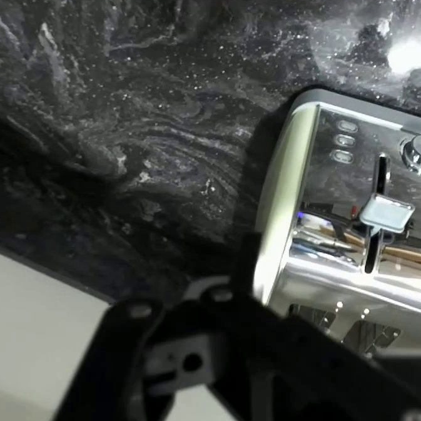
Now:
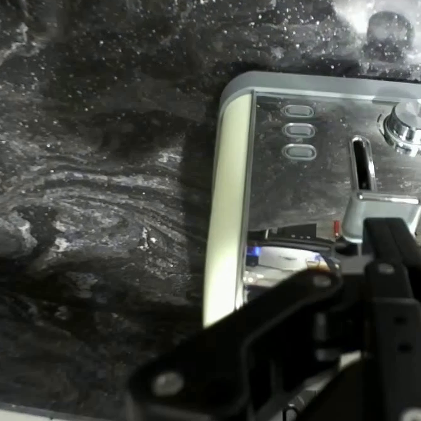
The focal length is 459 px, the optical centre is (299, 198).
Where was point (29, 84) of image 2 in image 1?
[162, 63]
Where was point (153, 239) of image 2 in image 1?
[212, 188]
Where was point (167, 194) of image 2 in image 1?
[234, 158]
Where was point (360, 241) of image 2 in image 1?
[370, 224]
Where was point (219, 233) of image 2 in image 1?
[282, 197]
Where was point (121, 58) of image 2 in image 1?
[231, 60]
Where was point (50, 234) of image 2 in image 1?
[138, 168]
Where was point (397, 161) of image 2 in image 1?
[408, 173]
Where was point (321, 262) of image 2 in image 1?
[343, 232]
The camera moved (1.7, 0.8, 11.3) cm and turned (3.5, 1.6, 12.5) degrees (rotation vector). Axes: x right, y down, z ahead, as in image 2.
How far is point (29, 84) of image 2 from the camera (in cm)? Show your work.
Match in image 1: (162, 63)
Lens distortion: small
Corrected for the turn = (162, 63) rotated by (-3.5, -1.6, -12.5) degrees = (127, 125)
Disparity in x = 127 - 29 = 98 px
Pixels from centre = 127 - 299 = -172 px
Depth = (focal length * move right - pixels from centre * move ahead) / disparity = (459 * 1.7 - (-172) * 11.3) / 98 = (780.3 - (-1943.6)) / 98 = 2723.9 / 98 = 27.8 cm
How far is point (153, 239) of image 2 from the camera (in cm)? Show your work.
Match in image 1: (212, 188)
Lens distortion: small
Corrected for the turn = (212, 188) rotated by (-3.5, -1.6, -12.5) degrees = (202, 236)
Disparity in x = 202 - 153 = 49 px
Pixels from centre = 202 - 299 = -97 px
Depth = (focal length * move right - pixels from centre * move ahead) / disparity = (459 * 1.7 - (-97) * 11.3) / 49 = (780.3 - (-1096.1)) / 49 = 1876.4 / 49 = 38.3 cm
